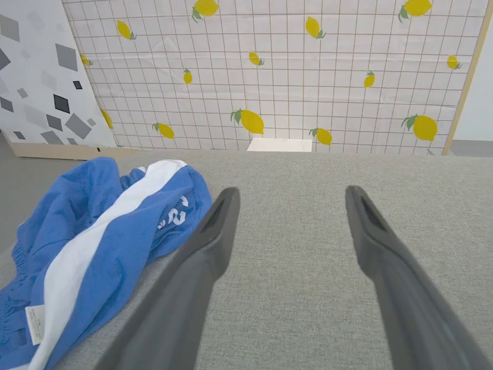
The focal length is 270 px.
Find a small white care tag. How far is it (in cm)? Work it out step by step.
Location: (35, 323)
Edge pixels: (35, 306), (35, 345)
Size in the image = 345 - 306 = 39 px
Physical size ~ 2.7 cm
Depth = focal length * physical size / size in the image = 270 * 2.7 / 39 = 18.7 cm
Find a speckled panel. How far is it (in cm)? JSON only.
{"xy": [11, 64], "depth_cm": 94.2}
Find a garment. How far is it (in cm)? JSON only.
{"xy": [89, 259], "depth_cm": 21.6}
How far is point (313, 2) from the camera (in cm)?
74.3
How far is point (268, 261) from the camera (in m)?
0.267
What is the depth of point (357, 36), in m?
0.776
